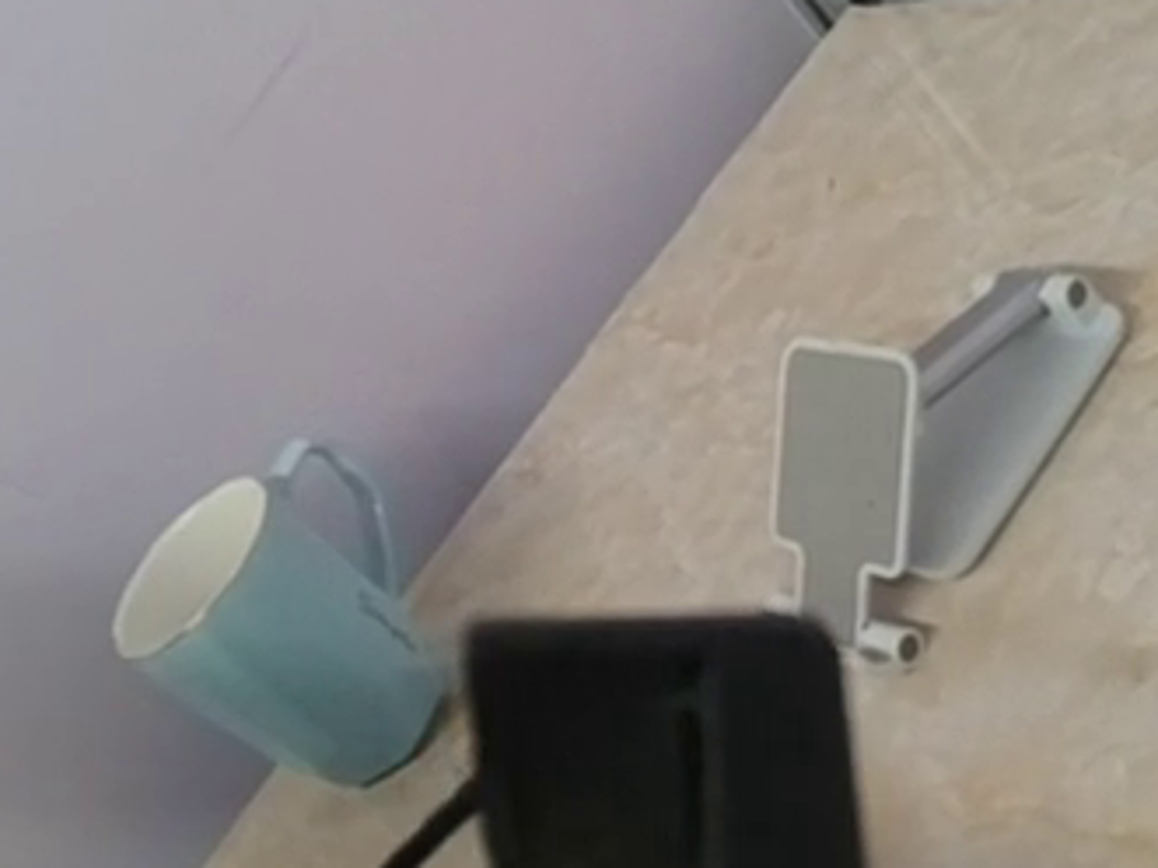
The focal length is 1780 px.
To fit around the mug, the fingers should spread 12 cm.
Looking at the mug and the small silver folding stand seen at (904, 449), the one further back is the mug.
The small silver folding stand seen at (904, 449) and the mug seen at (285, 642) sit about 24 cm from each other.
